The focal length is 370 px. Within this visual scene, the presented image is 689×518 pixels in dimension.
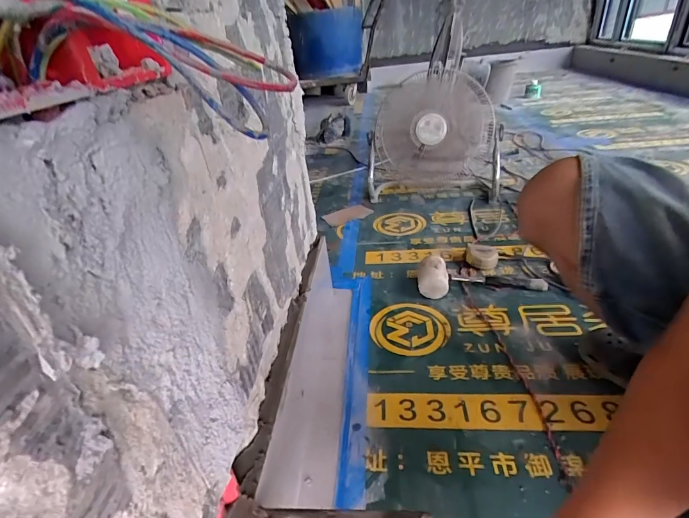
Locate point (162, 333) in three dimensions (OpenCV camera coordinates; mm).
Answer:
(-125, 51, 254)

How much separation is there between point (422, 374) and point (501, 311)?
0.254m

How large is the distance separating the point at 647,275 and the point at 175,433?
492 mm

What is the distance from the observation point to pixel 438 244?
1.096 m

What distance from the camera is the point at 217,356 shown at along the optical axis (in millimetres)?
327

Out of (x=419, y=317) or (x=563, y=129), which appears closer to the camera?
(x=419, y=317)

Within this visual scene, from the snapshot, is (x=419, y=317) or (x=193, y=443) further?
(x=419, y=317)

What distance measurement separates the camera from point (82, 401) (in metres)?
0.184

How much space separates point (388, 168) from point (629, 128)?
1.385 m

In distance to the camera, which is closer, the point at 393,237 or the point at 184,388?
the point at 184,388

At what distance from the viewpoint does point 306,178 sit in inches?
27.78

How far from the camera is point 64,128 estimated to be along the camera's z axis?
17.6cm

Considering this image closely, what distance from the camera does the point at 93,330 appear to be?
0.654ft

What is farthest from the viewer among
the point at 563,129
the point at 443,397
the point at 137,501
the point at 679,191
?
the point at 563,129

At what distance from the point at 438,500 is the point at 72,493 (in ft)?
1.610

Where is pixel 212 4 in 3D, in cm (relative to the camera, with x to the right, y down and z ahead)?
(-12.5, -24.1, 35.0)

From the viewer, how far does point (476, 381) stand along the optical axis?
26.57 inches

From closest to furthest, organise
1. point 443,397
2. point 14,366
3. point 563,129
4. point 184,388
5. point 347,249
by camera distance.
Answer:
point 14,366 < point 184,388 < point 443,397 < point 347,249 < point 563,129

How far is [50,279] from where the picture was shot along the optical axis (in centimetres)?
17.3

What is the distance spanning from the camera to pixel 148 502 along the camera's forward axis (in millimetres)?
229

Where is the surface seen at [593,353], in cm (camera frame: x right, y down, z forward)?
(46.1, 17.5, 68.6)

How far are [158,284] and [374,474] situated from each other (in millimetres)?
462

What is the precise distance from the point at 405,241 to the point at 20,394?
1.021 meters
